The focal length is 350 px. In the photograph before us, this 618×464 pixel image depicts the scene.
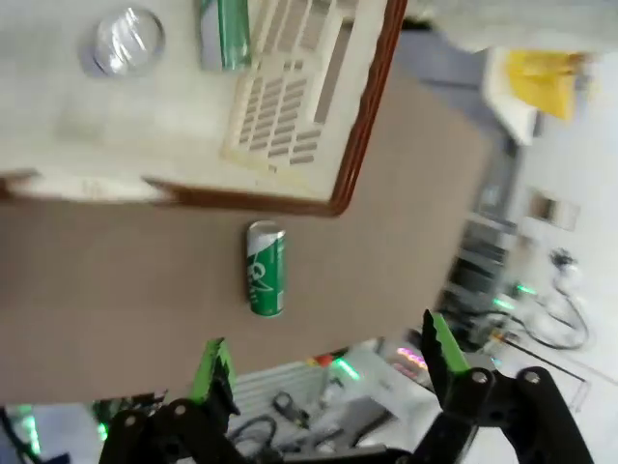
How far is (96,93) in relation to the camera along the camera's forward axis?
11.17 inches

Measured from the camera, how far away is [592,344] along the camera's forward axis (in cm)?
260.2

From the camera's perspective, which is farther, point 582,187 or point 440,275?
point 582,187

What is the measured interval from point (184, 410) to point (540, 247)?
339.2 centimetres

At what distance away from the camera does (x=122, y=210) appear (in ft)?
1.161

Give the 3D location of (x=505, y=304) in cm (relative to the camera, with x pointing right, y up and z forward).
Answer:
(141.0, -48.7, 222.0)

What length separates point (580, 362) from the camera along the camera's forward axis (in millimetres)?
2667

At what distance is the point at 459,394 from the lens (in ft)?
0.280

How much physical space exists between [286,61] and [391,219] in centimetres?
44.6

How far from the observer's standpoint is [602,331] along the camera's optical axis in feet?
8.308

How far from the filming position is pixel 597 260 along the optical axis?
2.620 m

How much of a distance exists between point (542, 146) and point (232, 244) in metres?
3.740

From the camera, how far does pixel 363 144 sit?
0.881ft

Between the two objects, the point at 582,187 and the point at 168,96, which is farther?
the point at 582,187

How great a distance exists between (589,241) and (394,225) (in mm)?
3261

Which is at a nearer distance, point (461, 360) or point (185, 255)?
point (461, 360)

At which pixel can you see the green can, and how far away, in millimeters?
(265,269), 466 millimeters

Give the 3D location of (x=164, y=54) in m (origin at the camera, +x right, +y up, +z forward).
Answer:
(-0.153, 0.193, 0.315)
